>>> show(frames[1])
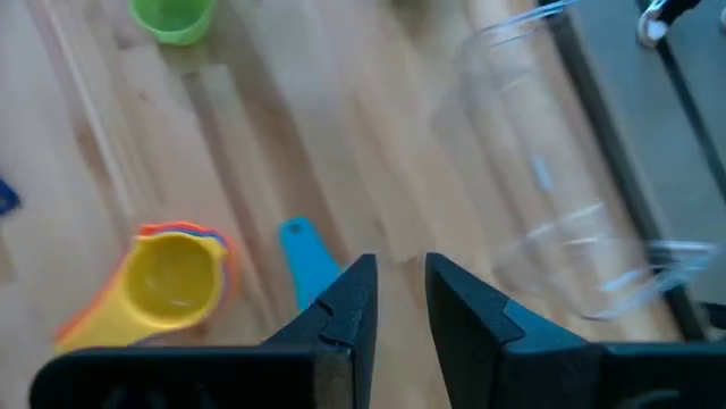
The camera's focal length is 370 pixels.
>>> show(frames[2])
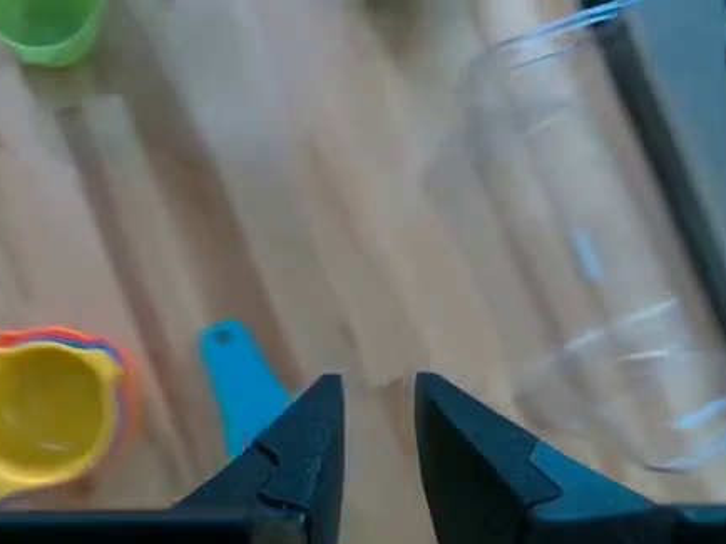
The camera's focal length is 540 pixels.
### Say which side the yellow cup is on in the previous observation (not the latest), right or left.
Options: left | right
left

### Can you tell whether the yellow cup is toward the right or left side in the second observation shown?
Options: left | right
left

